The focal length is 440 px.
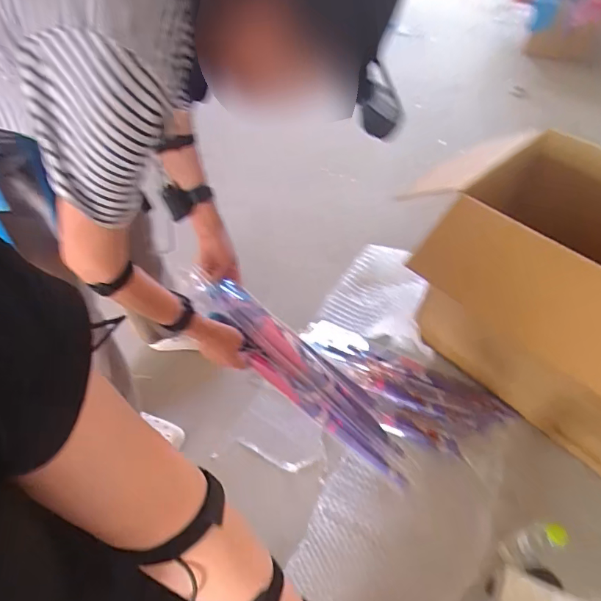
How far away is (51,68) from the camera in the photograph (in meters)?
0.418

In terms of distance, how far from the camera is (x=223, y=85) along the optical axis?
0.851 meters

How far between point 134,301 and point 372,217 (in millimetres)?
1070

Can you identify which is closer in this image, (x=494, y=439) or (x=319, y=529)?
(x=319, y=529)

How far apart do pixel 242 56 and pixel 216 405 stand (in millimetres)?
822

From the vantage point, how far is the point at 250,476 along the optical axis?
1046mm

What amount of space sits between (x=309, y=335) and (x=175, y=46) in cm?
90.8

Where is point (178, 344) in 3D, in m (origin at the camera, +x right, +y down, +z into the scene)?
(-0.349, 0.125, 1.246)

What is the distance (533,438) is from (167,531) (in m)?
1.027

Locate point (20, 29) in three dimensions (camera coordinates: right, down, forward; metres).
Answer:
(-0.261, -0.252, 0.406)

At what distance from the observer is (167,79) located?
0.437 m

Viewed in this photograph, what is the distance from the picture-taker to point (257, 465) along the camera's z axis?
3.491 ft

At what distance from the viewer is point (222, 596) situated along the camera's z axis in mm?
388

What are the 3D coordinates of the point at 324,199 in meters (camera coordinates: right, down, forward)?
(0.081, -0.343, 1.482)

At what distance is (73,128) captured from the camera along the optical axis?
442mm

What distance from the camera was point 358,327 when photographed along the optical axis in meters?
1.306

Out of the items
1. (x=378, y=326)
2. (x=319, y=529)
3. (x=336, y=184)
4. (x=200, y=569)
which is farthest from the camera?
(x=336, y=184)

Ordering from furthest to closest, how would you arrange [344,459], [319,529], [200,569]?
[344,459] > [319,529] > [200,569]

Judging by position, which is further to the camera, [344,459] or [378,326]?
[378,326]

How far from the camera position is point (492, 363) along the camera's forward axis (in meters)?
1.136

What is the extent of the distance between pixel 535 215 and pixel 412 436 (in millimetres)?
676

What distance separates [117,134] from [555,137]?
101.1cm

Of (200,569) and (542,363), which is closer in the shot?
(200,569)
